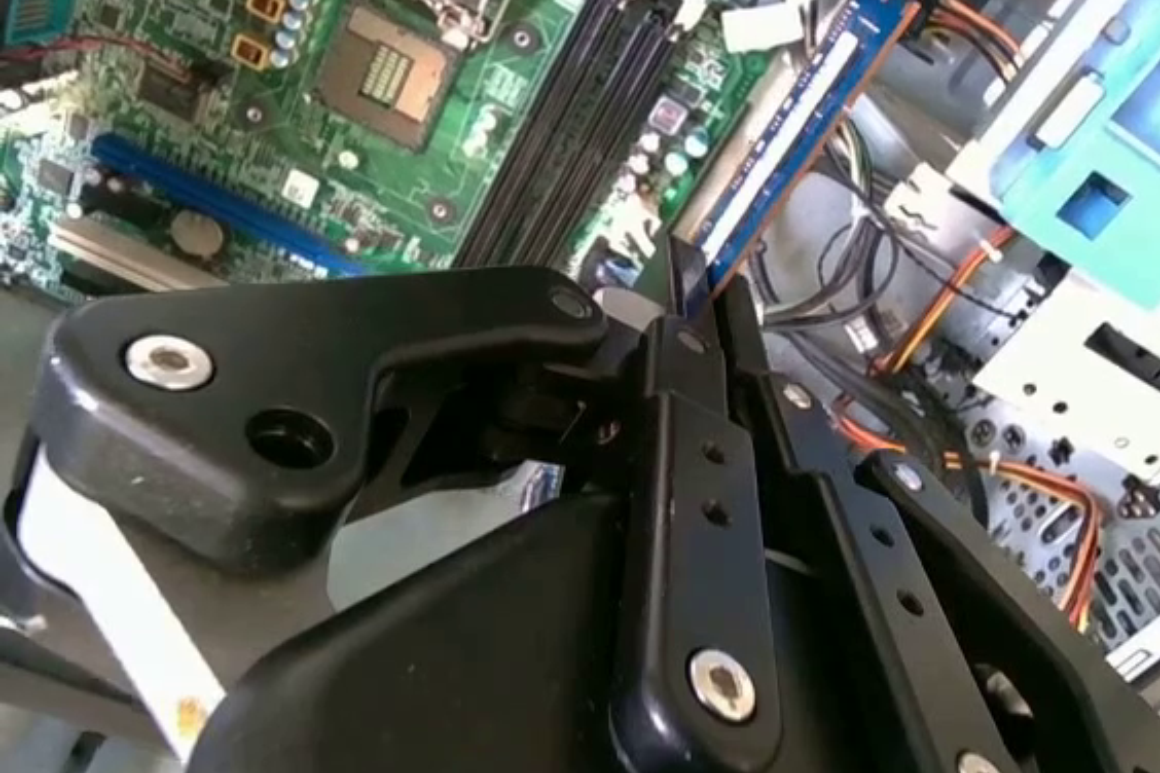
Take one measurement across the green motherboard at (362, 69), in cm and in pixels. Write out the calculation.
True size ≈ 18.9 cm
Edge pixels: (42, 69), (550, 69)
Size in the image = 550 − 42 = 508 px
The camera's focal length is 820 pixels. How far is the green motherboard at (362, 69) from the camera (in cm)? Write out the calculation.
Distance = focal length × true size ÷ size in the image = 820 × 18.9 ÷ 508 = 30.5 cm
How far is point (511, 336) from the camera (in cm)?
9.9
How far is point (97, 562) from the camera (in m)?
0.067
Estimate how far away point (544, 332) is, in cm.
10.5
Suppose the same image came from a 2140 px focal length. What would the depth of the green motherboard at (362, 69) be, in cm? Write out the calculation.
Distance = focal length × true size ÷ size in the image = 2140 × 18.9 ÷ 508 = 79.6 cm
